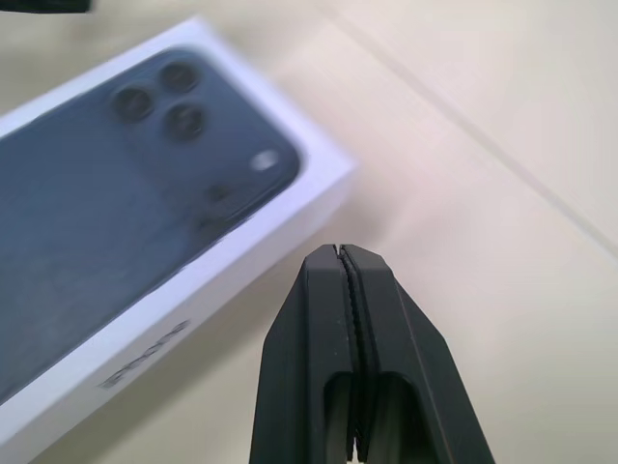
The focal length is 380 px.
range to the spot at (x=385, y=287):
7.1 cm
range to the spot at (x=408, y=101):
19.9 cm
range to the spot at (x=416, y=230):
16.3 cm
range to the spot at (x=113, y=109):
13.4 cm
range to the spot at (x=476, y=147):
19.1 cm
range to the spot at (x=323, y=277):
7.5 cm
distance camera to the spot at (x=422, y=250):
15.9 cm
